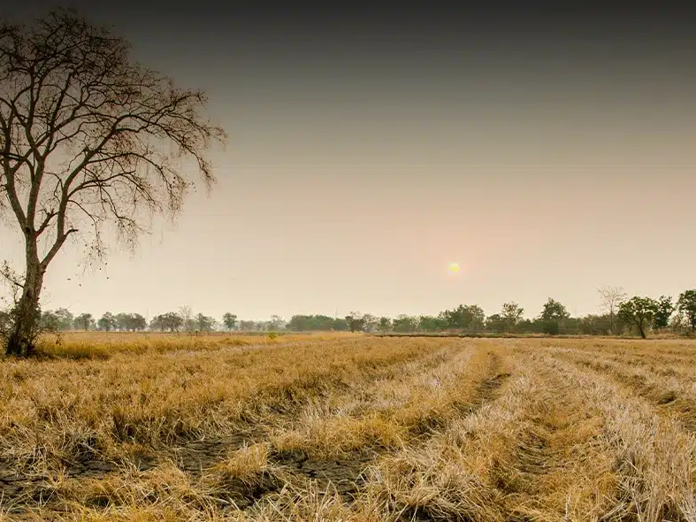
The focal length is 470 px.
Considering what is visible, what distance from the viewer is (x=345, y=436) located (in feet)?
15.9

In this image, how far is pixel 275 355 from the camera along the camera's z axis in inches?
587

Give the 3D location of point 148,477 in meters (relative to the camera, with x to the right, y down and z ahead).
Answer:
(-1.55, 1.67, 3.45)

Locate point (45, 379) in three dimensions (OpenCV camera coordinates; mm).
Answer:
(-4956, 1950, 7133)

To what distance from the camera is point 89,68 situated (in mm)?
13890

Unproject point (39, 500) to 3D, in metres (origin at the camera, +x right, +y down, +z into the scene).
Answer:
(-2.14, 1.65, 3.01)

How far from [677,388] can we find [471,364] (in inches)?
264

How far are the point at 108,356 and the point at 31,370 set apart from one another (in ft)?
16.5

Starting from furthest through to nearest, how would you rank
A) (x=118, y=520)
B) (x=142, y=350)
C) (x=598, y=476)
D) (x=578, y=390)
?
(x=142, y=350) → (x=578, y=390) → (x=598, y=476) → (x=118, y=520)

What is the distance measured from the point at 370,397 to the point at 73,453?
472 centimetres

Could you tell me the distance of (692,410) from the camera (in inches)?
322

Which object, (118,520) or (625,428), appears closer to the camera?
(118,520)

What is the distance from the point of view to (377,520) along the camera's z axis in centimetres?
285

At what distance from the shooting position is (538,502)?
137 inches

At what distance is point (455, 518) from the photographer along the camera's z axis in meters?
3.18

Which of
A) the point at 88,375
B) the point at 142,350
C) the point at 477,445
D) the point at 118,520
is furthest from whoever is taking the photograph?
the point at 142,350

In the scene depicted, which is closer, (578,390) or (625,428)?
(625,428)

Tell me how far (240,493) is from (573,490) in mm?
2375

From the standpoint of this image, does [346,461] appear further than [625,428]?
No

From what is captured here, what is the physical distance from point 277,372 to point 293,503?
6360mm

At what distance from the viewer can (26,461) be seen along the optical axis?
3.65 m

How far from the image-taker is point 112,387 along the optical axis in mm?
6555

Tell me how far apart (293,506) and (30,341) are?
12.9 meters
